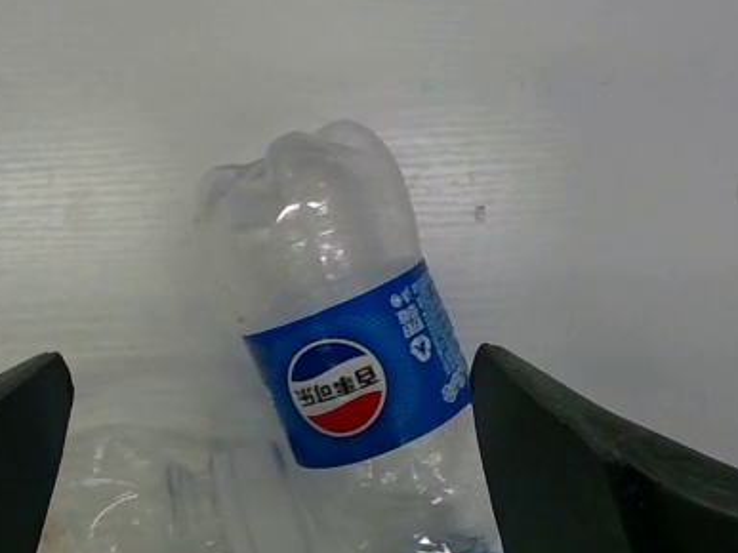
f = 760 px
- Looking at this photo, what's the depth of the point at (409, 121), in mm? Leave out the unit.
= 254
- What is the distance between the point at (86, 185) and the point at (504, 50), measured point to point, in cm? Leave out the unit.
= 14.6
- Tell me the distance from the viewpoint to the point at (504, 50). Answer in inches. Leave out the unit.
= 10.2
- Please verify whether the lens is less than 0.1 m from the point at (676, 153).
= nope
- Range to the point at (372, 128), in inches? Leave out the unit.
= 9.9
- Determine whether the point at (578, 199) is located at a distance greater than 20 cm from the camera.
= yep
